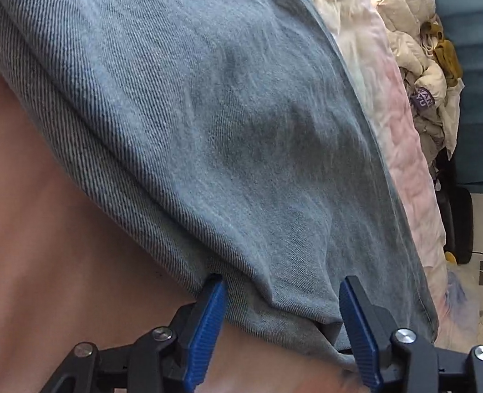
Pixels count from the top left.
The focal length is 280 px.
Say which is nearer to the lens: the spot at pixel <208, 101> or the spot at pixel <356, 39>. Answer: The spot at pixel <208, 101>.
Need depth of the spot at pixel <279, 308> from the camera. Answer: 5.8 inches.
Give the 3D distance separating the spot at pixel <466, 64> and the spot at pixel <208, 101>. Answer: 60.8 inches.
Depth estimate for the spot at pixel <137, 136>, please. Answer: 3.4 inches.
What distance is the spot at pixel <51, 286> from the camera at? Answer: 3.2 inches.
